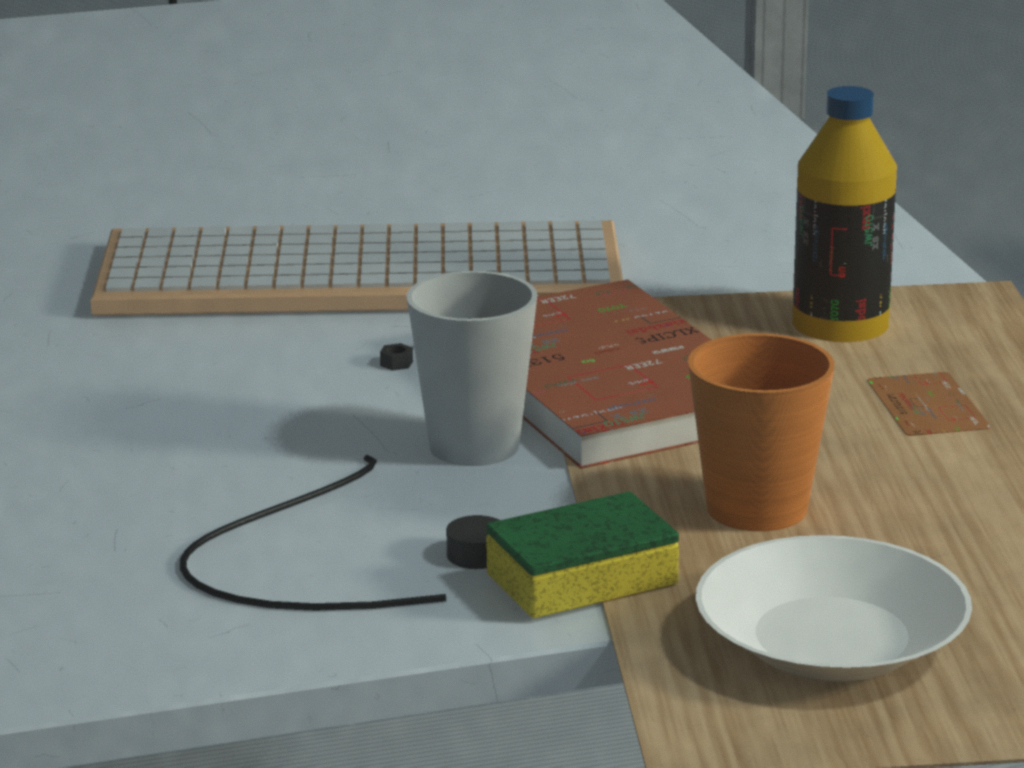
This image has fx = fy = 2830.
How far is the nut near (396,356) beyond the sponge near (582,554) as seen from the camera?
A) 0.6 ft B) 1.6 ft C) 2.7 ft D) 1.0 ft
D
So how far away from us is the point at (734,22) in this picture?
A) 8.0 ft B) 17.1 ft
B
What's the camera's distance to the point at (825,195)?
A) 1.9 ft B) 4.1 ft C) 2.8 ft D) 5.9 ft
D
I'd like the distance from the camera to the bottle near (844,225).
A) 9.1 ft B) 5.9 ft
B
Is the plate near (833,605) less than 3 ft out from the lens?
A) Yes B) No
B
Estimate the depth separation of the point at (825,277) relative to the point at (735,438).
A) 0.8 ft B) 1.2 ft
A
